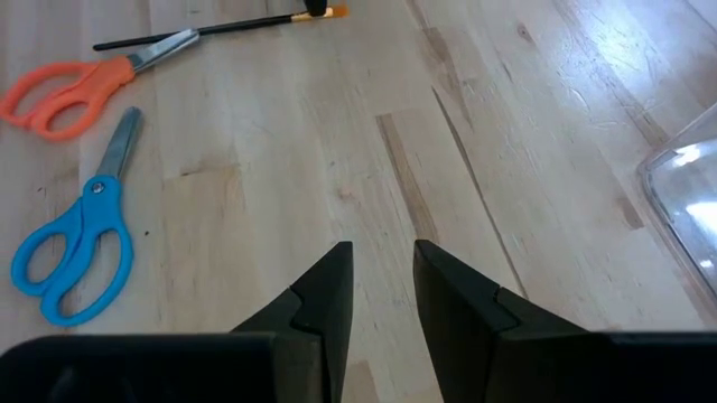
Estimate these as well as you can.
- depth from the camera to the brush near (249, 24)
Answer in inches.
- around 10.1 in
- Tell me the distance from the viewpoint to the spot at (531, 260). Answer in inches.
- around 7.9 in
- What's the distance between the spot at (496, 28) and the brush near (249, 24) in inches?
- around 7.1 in
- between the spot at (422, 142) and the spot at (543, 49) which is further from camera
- the spot at (543, 49)
